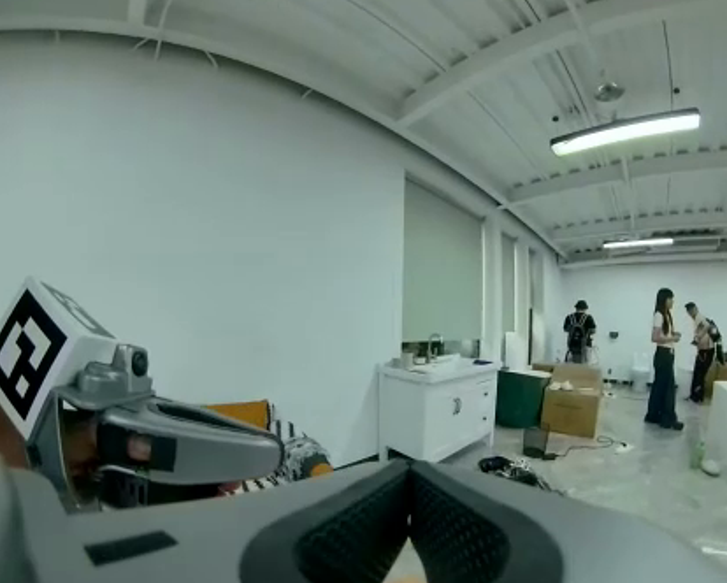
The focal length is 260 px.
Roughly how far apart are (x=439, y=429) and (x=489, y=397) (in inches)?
26.76

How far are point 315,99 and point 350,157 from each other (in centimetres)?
51.4

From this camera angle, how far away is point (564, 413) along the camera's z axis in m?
1.985

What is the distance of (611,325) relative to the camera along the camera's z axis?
141.67 inches

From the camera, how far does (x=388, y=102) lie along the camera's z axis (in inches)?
77.07

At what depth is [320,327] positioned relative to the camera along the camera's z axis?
1699mm

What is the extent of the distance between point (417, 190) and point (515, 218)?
1949 millimetres

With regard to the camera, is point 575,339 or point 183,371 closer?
point 183,371

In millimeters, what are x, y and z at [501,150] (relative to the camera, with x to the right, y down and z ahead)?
(1340, -1510, 2376)

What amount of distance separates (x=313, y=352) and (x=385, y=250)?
3.113ft

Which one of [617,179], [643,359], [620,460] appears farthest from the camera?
[643,359]

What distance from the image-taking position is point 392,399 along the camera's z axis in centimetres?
174.0

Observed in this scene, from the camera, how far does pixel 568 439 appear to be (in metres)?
1.785

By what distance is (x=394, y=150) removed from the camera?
2.222m

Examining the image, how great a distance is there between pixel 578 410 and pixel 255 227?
314.0cm

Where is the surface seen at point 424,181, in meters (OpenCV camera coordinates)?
(0.569, -1.105, 2.537)

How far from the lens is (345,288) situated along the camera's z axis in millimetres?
1831

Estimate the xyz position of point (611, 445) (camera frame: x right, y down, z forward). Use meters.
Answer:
(2.259, 1.361, 1.493)

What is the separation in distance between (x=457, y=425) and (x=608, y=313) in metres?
4.452

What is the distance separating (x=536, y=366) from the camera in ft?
11.073

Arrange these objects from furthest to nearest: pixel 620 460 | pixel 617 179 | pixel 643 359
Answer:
pixel 643 359
pixel 617 179
pixel 620 460

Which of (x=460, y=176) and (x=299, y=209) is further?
(x=460, y=176)

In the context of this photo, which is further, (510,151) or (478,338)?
(478,338)
